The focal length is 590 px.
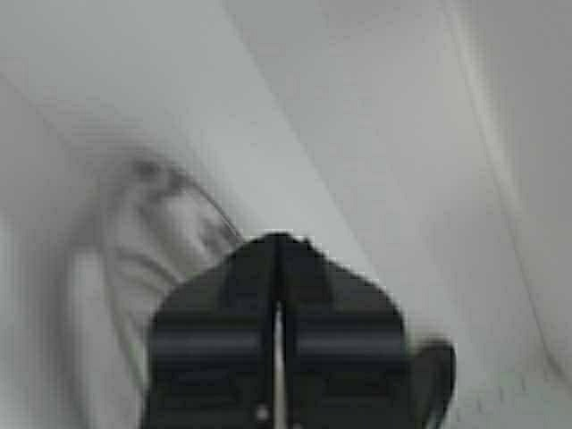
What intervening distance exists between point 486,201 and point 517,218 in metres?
0.035

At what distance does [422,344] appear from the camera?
63.3 centimetres

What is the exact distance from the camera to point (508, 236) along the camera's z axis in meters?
0.573

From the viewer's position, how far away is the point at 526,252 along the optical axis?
58.0 centimetres

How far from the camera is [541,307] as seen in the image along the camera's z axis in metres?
0.628

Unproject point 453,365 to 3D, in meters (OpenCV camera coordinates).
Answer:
(0.169, 0.144, 0.648)

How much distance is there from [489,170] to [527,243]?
0.091 meters

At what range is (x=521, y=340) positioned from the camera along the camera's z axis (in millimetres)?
668

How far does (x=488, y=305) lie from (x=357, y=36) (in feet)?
1.091

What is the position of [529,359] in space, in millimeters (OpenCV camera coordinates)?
(268, 146, 692)

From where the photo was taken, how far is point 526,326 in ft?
2.159

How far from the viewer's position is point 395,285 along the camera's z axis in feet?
1.919

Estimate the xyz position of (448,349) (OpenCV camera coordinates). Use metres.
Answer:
(0.162, 0.126, 0.642)

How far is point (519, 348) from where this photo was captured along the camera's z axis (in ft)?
2.216

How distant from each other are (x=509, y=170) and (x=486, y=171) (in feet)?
0.076

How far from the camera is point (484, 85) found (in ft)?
1.513

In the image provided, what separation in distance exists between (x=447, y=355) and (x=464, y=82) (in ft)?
0.996
